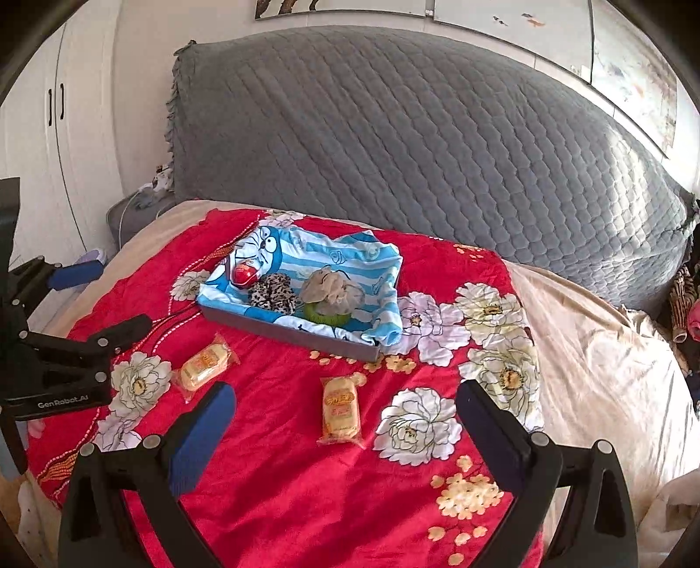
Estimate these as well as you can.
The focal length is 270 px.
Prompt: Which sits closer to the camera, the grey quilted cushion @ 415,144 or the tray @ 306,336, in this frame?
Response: the tray

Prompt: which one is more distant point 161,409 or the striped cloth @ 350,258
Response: the striped cloth @ 350,258

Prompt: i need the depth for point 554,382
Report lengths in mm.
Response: roughly 354 millimeters

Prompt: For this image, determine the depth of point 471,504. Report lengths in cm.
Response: roughly 21.0 centimeters

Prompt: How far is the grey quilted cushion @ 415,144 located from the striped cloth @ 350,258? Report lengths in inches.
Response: roughly 14.1 inches

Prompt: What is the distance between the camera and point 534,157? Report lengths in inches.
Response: roughly 19.5 inches

